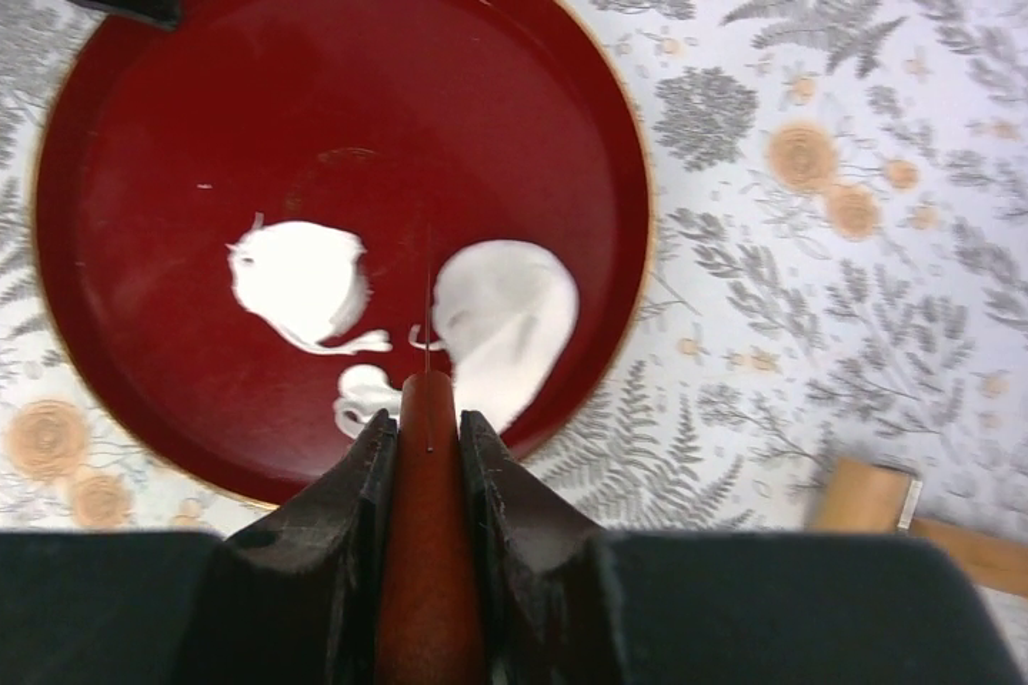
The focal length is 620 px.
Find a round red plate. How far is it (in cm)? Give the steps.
Pixel: (387, 120)
Endpoints: (37, 251), (647, 251)
Apparent span = 647 - 37 = 610 px
True span ≈ 30.0 cm
Depth = focal length * true span / apparent span = 620 * 30.0 / 610 = 30.5 cm
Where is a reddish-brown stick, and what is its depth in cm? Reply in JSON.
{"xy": [429, 621], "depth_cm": 8.4}
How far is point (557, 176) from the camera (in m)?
0.330
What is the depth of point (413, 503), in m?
0.109
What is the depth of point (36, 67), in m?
0.324
